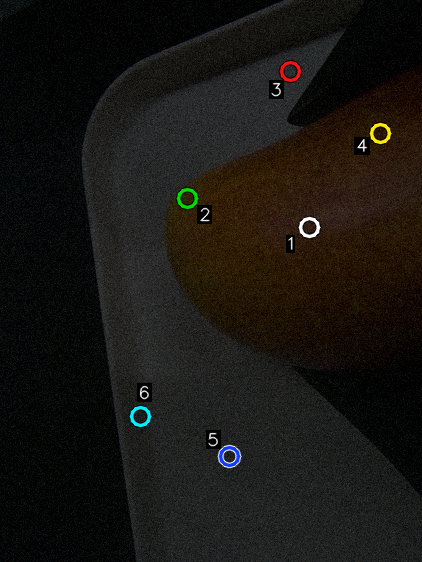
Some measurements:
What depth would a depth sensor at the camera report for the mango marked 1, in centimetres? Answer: roughly 6.4 cm
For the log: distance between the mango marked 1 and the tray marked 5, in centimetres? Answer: roughly 10.0 cm
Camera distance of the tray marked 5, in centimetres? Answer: roughly 12.9 cm
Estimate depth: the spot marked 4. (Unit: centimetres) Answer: roughly 6.3 cm
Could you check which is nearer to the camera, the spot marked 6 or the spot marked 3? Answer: the spot marked 3
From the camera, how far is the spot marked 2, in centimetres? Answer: roughly 8.4 cm
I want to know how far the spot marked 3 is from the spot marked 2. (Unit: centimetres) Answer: roughly 6.6 cm
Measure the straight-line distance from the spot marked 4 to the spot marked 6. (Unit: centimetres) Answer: roughly 12.5 cm
